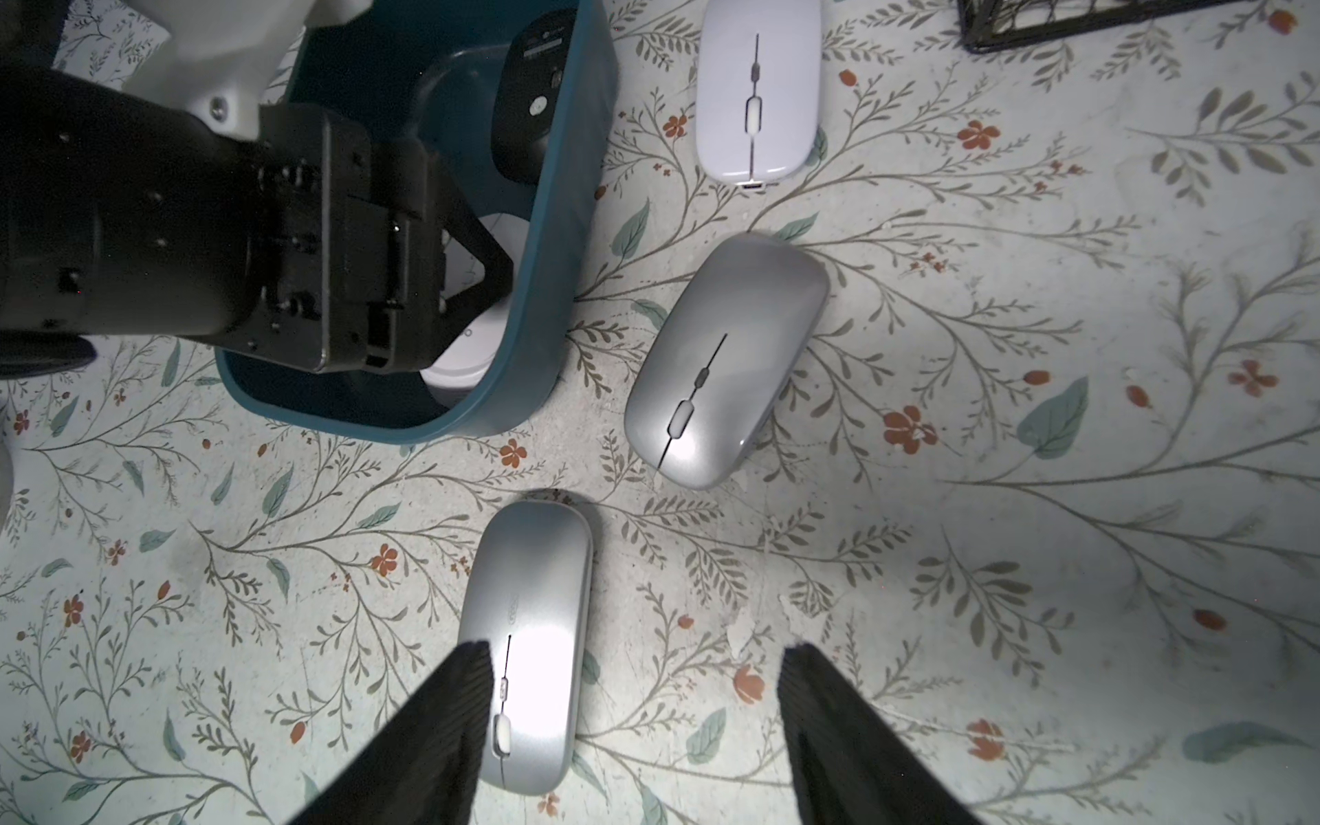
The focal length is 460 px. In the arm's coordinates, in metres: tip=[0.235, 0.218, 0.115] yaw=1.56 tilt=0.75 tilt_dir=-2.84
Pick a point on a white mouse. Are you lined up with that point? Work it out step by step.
White mouse: at (758, 64)
Going straight down, the gripper lands at: (716, 596)
Error right in the picture ≈ 0.031 m
Error up in the picture ≈ 0.220 m
Picture right, in the arm's axes = (cos(yaw), sin(yaw)) = (cos(1.56), sin(1.56)) = (0.011, 1.000)
Picture up, in the arm's axes = (-sin(yaw), cos(yaw)) = (-1.000, 0.011)
Move = error right * picture right + error up * picture up = 0.031 * (0.011, 1.000) + 0.220 * (-1.000, 0.011) = (-0.220, 0.033) m
New position = tip + move = (0.235, 0.218) + (-0.220, 0.033) = (0.015, 0.251) m
Length of the move = sqrt((-0.220)^2 + 0.033^2) = 0.222 m
Lined up (within 0.02 m)? 0.222 >= 0.02, so no
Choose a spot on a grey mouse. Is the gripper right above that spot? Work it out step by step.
Grey mouse: at (735, 333)
Going straight down, the gripper lands at: (716, 596)
Error right in the picture ≈ 0.015 m
Error up in the picture ≈ 0.099 m
Picture right, in the arm's axes = (cos(yaw), sin(yaw)) = (cos(1.56), sin(1.56)) = (0.011, 1.000)
Picture up, in the arm's axes = (-sin(yaw), cos(yaw)) = (-1.000, 0.011)
Move = error right * picture right + error up * picture up = 0.015 * (0.011, 1.000) + 0.099 * (-1.000, 0.011) = (-0.099, 0.016) m
New position = tip + move = (0.235, 0.218) + (-0.099, 0.016) = (0.136, 0.234) m
Length of the move = sqrt((-0.099)^2 + 0.016^2) = 0.100 m
Lined up (within 0.02 m)? 0.100 >= 0.02, so no
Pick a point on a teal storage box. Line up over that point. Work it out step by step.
Teal storage box: at (401, 70)
Going straight down, the gripper lands at: (716, 596)
Error right in the picture ≈ -0.183 m
Error up in the picture ≈ 0.283 m
Picture right, in the arm's axes = (cos(yaw), sin(yaw)) = (cos(1.56), sin(1.56)) = (0.011, 1.000)
Picture up, in the arm's axes = (-sin(yaw), cos(yaw)) = (-1.000, 0.011)
Move = error right * picture right + error up * picture up = -0.183 * (0.011, 1.000) + 0.283 * (-1.000, 0.011) = (-0.285, -0.180) m
New position = tip + move = (0.235, 0.218) + (-0.285, -0.180) = (-0.050, 0.038) m
Length of the move = sqrt((-0.285)^2 + (-0.180)^2) = 0.337 m
Lined up already (within 0.02 m)? 0.337 >= 0.02, so no
